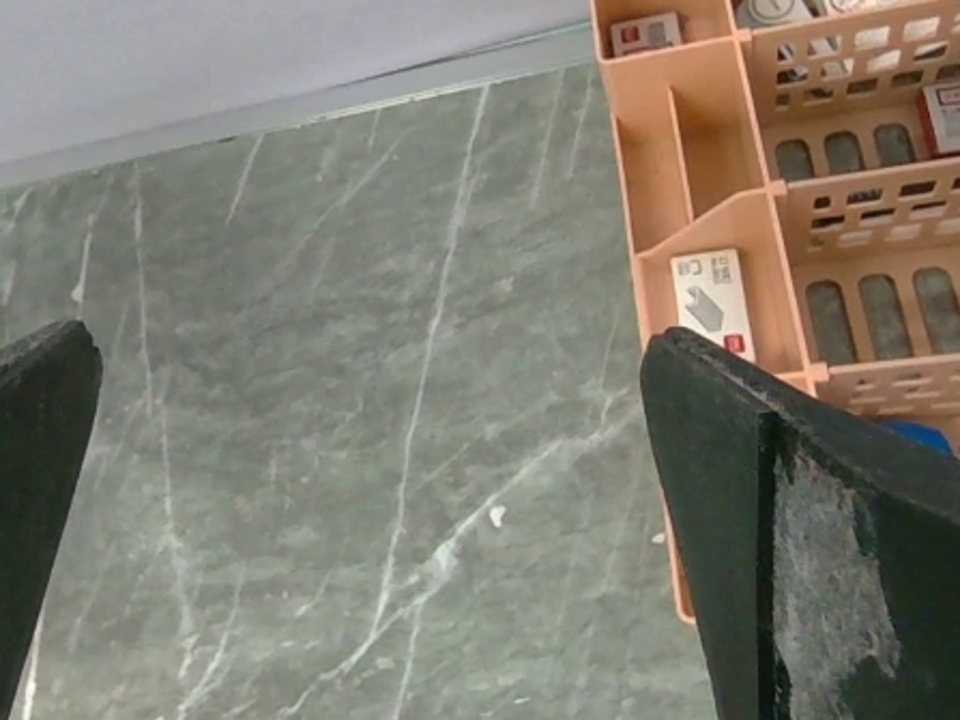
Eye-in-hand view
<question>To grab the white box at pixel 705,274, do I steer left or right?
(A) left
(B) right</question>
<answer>(B)</answer>
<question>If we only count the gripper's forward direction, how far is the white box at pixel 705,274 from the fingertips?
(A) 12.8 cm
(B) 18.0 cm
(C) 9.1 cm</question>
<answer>(B)</answer>
